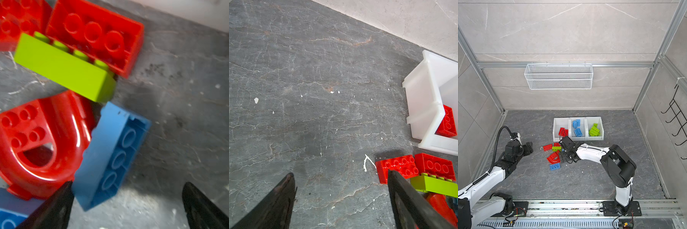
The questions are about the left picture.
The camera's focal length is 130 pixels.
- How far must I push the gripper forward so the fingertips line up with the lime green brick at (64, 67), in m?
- Roughly 0.026 metres ahead of the tips.
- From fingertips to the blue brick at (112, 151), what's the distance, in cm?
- Approximately 3.7 centimetres.
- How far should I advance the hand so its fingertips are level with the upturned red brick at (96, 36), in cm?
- That'd be 4.5 centimetres.
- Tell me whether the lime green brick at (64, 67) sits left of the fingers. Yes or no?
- Yes.
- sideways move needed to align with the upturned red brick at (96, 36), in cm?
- It comes to 2.2 centimetres left.
